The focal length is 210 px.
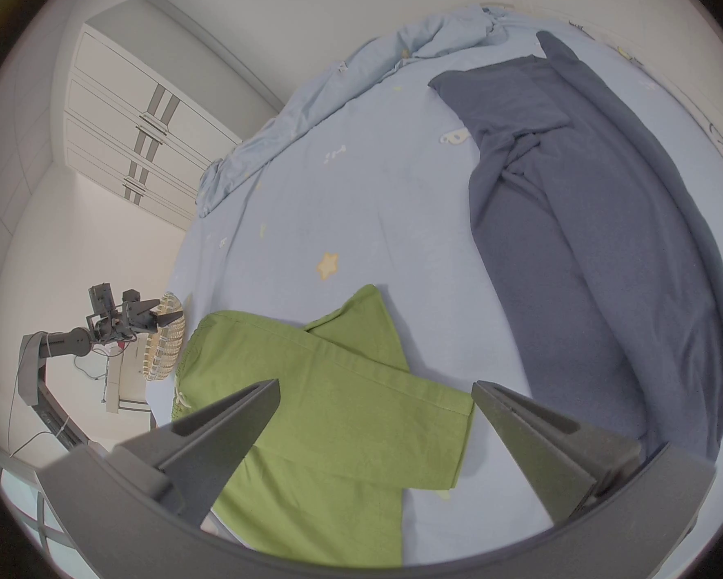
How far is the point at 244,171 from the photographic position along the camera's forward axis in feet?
2.077

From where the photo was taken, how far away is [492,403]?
0.073 metres

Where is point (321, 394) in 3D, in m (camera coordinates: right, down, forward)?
(-0.039, 0.101, 0.193)

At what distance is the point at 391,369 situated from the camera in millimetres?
165

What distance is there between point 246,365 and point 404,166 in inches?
12.84

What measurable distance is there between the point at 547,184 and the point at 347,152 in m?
0.310

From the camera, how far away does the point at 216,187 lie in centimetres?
78.7

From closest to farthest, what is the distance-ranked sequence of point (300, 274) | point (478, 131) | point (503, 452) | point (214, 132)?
point (503, 452), point (478, 131), point (300, 274), point (214, 132)

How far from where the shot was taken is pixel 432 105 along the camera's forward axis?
25.9cm

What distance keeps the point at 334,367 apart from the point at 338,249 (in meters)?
0.134

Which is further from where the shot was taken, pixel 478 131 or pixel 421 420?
pixel 478 131

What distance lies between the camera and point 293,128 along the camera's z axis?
1.621 ft

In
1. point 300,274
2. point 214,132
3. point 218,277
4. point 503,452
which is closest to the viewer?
point 503,452

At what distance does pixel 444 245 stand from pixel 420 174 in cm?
10.6

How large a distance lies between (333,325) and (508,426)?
168mm

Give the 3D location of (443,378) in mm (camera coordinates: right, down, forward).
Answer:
(61, 66, 145)

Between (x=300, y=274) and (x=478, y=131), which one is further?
(x=300, y=274)

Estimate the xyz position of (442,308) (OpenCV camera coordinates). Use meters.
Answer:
(0.065, 0.016, 0.163)

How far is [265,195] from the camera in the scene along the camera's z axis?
0.457m

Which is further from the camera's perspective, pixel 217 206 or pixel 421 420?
pixel 217 206

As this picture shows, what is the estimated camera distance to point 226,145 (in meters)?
1.017

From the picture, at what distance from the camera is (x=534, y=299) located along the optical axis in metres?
0.124

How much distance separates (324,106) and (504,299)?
0.616 metres
